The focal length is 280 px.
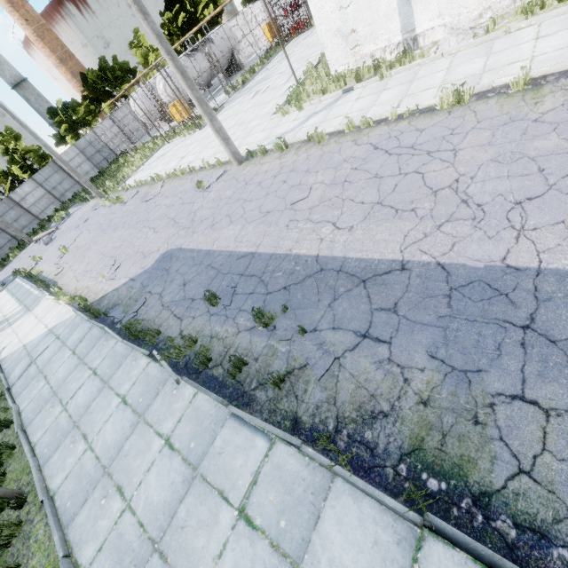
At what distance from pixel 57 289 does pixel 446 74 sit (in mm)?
17266

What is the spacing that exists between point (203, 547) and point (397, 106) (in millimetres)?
10975

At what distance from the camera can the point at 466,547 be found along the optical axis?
8.43 feet

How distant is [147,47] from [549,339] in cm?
5292

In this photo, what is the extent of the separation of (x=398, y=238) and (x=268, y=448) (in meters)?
4.21

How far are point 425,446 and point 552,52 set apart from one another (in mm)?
9220

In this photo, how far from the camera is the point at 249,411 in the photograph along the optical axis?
4605 millimetres

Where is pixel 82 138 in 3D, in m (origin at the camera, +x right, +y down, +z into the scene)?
(-23.11, -16.71, 32.50)

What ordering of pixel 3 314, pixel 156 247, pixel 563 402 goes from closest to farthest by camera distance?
pixel 563 402
pixel 156 247
pixel 3 314

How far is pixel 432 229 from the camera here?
5105mm

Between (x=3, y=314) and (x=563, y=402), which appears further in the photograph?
(x=3, y=314)

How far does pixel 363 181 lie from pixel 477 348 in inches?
191

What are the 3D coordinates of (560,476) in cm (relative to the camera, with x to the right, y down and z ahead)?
(256, 178, 263)

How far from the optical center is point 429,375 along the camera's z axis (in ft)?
12.0

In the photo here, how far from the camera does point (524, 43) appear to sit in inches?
292

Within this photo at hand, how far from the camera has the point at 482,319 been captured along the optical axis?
12.4 ft

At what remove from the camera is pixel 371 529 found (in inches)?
118

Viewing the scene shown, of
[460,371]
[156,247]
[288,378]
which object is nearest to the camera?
[460,371]

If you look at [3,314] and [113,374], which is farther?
[3,314]

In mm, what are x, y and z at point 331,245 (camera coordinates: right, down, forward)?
(1029, -836, 6152)

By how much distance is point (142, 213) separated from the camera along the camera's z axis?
14852 millimetres

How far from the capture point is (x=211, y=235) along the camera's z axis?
9273 mm
